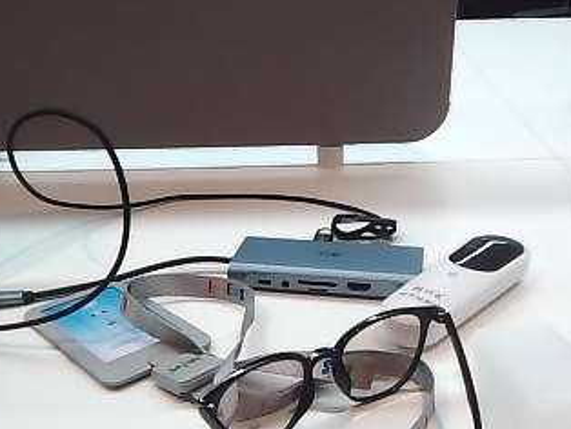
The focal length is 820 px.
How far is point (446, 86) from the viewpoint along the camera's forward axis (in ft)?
2.303

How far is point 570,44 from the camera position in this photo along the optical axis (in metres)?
1.213

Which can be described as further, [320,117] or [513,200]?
[320,117]

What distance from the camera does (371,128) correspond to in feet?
2.343

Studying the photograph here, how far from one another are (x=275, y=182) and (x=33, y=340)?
0.292m

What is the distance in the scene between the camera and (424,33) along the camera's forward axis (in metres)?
0.685

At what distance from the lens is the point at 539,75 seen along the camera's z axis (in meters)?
1.045

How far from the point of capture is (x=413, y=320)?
1.423ft

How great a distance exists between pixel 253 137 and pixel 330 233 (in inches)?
6.79

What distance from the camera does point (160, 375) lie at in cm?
41.0

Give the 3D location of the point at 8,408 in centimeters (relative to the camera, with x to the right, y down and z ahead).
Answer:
(-13.7, 9.6, 40.2)

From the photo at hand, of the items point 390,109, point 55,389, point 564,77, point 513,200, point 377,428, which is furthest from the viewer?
point 564,77

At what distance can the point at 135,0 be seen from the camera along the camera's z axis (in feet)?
2.214

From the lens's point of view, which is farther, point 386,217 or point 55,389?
point 386,217

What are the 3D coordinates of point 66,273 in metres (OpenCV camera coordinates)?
(-0.145, 0.039, 0.545)

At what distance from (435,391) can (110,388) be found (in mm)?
165

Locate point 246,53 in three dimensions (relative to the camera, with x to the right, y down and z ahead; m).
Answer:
(-0.032, -0.131, 0.690)

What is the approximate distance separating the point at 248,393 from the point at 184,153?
0.431 meters

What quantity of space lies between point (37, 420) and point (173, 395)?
67 millimetres

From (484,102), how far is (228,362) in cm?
61.2

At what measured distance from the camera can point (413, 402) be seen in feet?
1.301

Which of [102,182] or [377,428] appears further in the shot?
[102,182]

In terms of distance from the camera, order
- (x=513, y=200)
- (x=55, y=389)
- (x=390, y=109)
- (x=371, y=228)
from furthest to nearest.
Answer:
1. (x=390, y=109)
2. (x=513, y=200)
3. (x=371, y=228)
4. (x=55, y=389)
